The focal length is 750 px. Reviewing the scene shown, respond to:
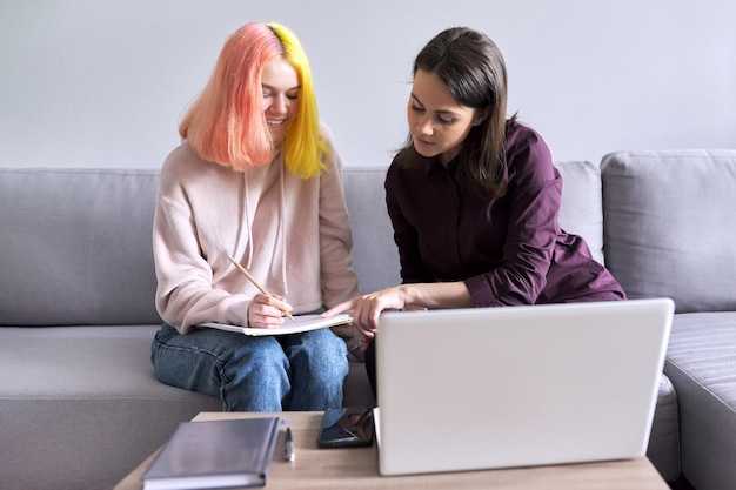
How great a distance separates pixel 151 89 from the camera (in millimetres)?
2051

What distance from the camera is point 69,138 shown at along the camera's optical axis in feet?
6.77

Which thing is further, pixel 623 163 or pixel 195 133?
pixel 623 163

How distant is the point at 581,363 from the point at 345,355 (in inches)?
26.5

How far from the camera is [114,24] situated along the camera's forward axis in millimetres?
2018

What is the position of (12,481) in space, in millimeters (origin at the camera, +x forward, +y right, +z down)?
(1377, -656, 436)

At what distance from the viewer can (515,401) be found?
84 centimetres

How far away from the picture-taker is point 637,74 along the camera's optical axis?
2.11 metres

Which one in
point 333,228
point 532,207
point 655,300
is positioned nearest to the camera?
point 655,300

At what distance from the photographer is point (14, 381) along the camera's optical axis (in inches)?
55.5

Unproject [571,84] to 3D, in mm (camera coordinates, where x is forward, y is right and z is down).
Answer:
(2104, 575, -454)

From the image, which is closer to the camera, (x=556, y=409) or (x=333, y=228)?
(x=556, y=409)

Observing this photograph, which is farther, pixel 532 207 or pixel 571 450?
pixel 532 207

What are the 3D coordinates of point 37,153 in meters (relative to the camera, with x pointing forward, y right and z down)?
(2.08, -0.92, -0.26)

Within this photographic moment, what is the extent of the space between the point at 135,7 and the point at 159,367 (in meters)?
1.08

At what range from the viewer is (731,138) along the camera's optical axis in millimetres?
2184

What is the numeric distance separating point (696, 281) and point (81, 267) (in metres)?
1.47

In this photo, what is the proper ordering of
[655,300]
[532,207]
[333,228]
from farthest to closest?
[333,228] > [532,207] > [655,300]

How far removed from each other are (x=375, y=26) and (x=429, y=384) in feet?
4.74

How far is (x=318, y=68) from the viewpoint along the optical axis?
206cm

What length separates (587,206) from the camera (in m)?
1.80

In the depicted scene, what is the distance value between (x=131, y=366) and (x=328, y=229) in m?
0.49

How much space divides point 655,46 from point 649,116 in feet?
0.64
